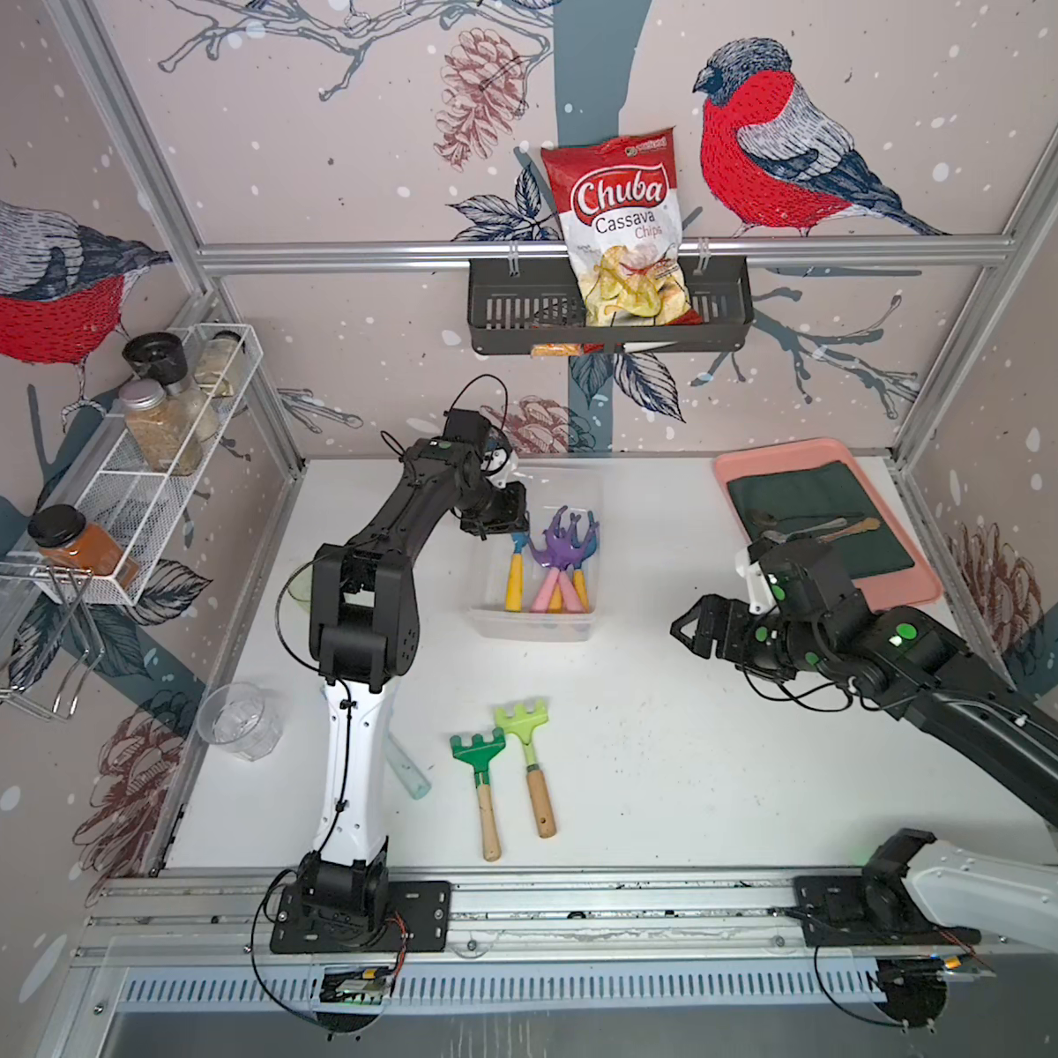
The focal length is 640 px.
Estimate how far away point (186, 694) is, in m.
0.940
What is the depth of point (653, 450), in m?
1.273
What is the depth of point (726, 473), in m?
1.199
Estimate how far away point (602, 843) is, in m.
0.798
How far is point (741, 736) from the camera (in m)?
0.891
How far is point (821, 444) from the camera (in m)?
1.245
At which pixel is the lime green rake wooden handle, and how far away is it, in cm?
(525, 722), 90.3 cm
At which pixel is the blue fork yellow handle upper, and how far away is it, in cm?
(582, 555), 105.2 cm
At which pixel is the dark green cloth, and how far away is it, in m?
(824, 502), 1.151 m
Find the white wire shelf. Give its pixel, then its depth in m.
(168, 431), 0.735 m
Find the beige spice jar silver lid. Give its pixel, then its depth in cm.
(165, 424), 73.0 cm
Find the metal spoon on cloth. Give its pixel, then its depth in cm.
(771, 535), 108.9 cm
